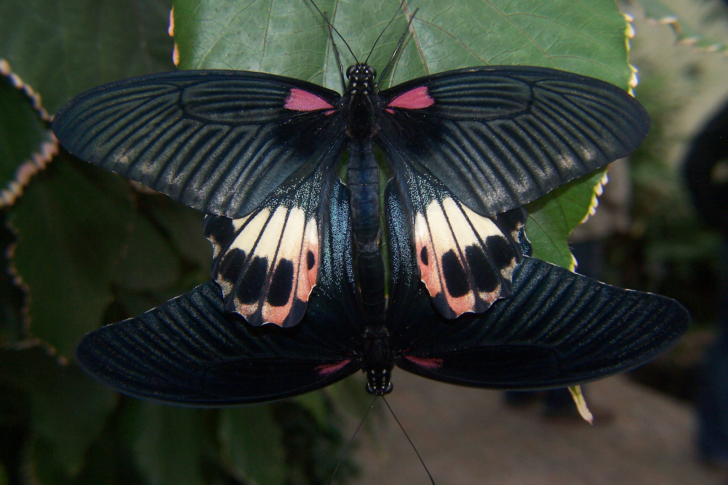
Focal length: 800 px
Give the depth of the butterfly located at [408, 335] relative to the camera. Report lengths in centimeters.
Approx. 17.3 cm.
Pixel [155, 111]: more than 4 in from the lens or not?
Yes.
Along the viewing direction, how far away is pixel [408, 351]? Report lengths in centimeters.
Approx. 17.3 cm.
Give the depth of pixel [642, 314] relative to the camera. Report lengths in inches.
Approx. 6.3 in.
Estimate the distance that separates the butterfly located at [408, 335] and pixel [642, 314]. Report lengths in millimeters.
Approx. 48 mm.
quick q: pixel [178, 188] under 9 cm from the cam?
No.
